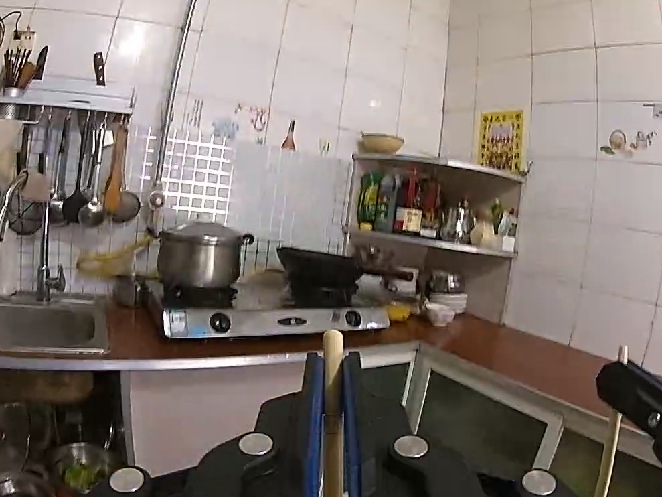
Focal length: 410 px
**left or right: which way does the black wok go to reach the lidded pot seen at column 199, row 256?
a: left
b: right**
a: left

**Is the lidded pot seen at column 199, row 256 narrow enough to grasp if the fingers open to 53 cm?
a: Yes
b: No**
a: Yes

